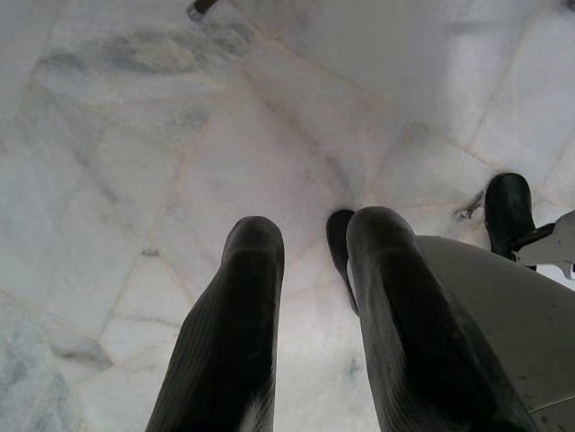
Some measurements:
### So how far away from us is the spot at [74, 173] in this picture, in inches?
It's 25.3 inches away.

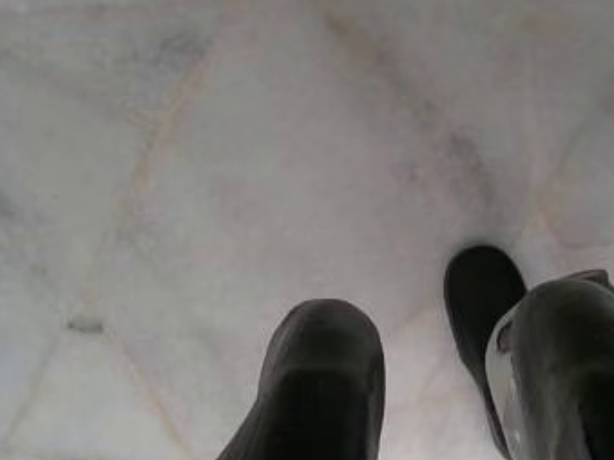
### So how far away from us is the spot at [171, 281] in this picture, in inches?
It's 25.4 inches away.

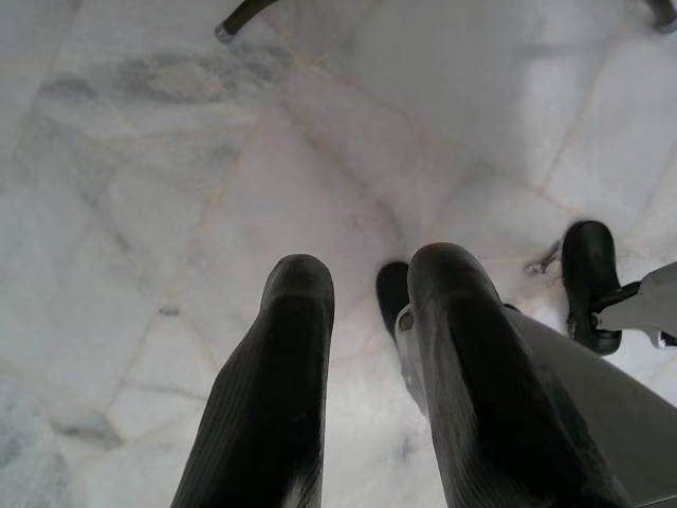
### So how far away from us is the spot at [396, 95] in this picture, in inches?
It's 24.3 inches away.

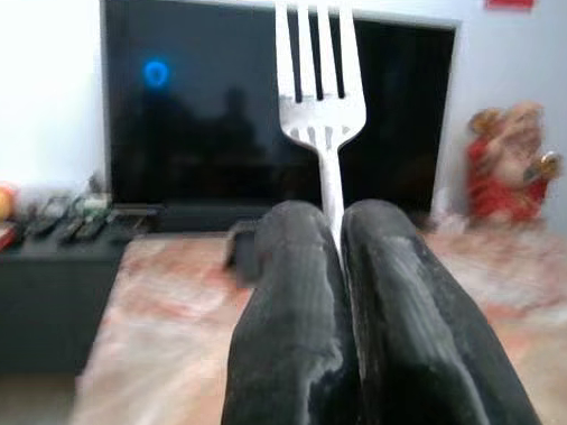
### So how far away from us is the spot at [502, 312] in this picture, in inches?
It's 23.1 inches away.

